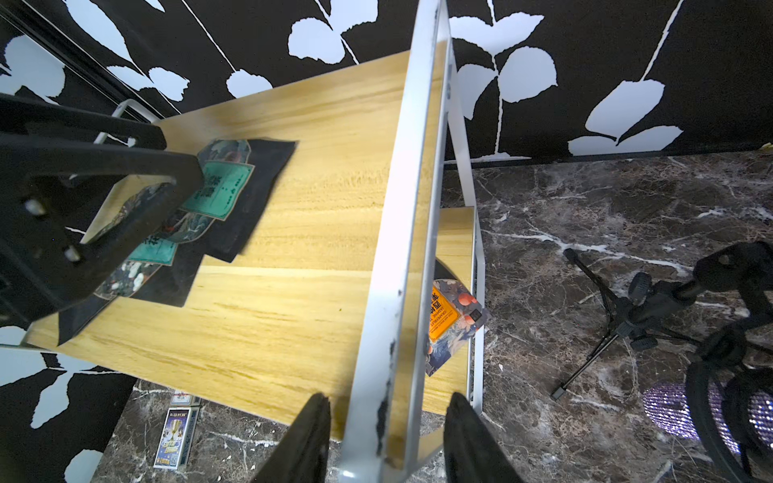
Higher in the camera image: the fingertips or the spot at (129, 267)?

the spot at (129, 267)

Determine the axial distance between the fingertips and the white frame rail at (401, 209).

26 millimetres

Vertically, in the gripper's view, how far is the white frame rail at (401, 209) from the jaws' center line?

57 millimetres up

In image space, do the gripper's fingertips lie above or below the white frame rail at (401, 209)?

below

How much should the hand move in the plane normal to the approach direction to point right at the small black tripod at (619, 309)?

259 millimetres to the right / 102 millimetres down

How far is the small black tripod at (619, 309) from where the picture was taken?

299 millimetres

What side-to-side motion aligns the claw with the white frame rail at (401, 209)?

6 millimetres to the right

